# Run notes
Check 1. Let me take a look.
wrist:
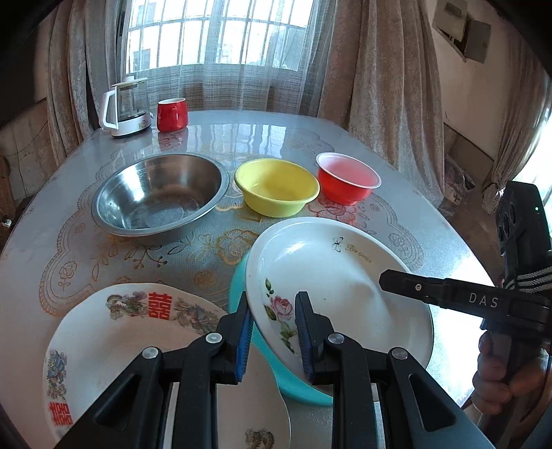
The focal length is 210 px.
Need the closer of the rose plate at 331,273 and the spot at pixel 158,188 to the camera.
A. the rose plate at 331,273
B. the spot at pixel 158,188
A.
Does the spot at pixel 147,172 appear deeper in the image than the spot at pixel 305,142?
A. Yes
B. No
B.
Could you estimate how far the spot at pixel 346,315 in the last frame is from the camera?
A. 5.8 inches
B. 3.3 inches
A.
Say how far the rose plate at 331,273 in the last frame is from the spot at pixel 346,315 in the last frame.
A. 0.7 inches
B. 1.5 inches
B.
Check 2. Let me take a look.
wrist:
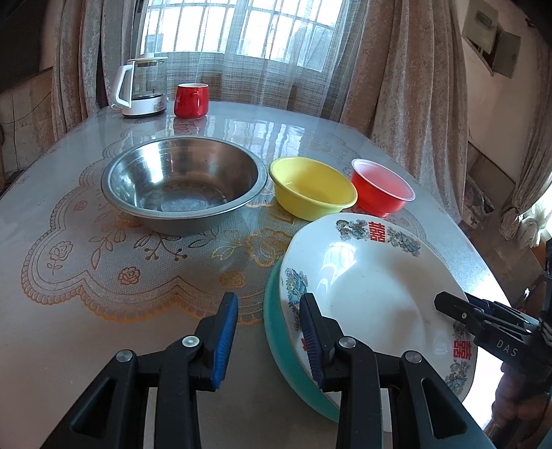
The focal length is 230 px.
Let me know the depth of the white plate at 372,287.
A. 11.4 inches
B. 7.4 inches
B.
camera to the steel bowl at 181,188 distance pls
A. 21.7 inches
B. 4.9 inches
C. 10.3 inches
C.
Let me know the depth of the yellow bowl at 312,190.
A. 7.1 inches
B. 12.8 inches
B.
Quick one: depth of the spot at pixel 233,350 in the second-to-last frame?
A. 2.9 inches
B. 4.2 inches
A.
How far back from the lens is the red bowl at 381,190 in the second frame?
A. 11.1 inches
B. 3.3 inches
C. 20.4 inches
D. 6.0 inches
A.
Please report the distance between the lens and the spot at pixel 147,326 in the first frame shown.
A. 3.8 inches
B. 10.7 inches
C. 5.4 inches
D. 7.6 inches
C.
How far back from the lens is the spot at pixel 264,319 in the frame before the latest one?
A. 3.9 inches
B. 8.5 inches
A.
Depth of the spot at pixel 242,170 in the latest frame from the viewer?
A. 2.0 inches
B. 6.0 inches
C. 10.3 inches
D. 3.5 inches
C.
